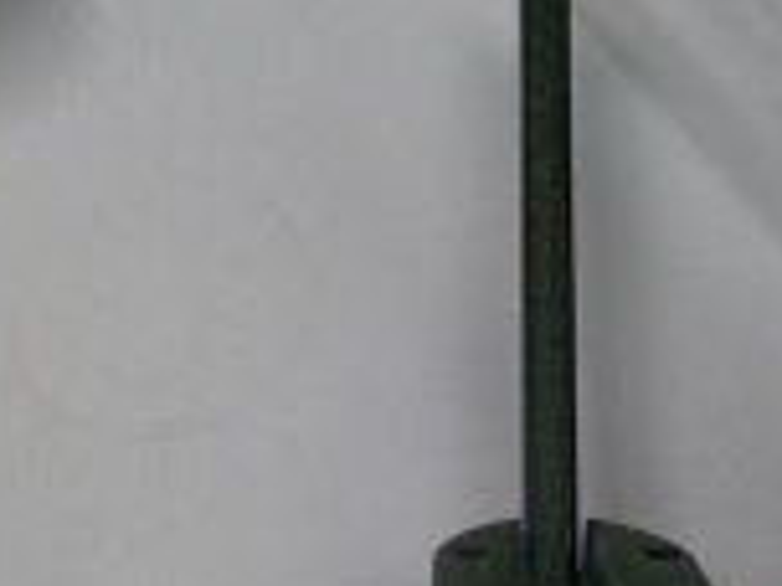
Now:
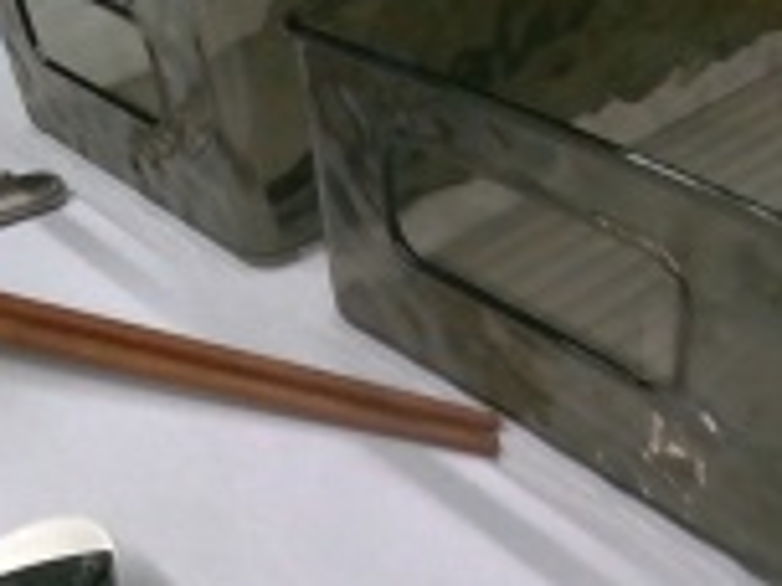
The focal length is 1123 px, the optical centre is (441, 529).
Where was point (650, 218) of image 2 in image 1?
out of view
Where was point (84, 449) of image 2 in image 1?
out of view
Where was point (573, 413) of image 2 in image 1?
out of view
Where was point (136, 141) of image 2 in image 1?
out of view
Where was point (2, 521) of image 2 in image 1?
out of view
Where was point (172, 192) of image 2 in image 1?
out of view
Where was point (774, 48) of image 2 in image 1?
out of view
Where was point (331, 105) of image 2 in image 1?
out of view
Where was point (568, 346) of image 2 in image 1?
out of view
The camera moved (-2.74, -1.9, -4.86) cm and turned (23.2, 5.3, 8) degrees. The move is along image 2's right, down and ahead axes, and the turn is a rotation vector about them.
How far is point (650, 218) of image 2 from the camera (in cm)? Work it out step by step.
Match in image 1: out of view, so can't triangulate
Depth ≈ 19.3 cm
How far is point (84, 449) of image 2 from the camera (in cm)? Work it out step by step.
Match in image 1: out of view, so can't triangulate
Depth ≈ 26.6 cm
